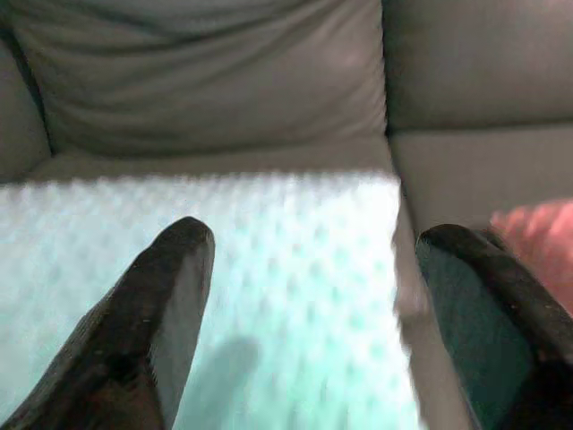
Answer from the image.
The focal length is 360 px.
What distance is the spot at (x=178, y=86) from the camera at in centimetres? 41.9
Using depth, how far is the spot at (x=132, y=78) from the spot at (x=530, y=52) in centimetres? 46.4
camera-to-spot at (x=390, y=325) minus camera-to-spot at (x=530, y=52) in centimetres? -24.8
